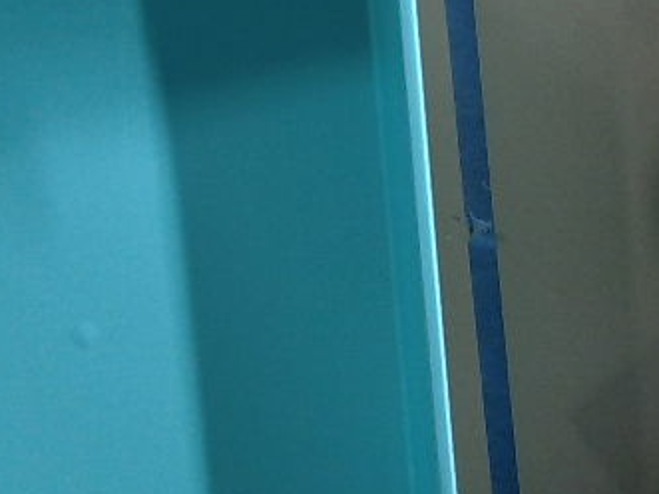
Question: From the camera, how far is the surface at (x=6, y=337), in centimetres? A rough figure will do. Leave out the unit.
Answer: 34

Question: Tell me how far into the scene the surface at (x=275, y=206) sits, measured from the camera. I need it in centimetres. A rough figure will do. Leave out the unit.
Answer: 33

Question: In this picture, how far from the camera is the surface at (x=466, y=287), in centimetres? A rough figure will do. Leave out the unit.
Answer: 33

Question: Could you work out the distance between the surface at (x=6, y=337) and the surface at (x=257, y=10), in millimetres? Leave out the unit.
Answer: 146

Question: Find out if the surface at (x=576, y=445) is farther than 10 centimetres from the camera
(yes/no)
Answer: yes

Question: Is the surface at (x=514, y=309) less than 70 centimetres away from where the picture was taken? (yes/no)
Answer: yes

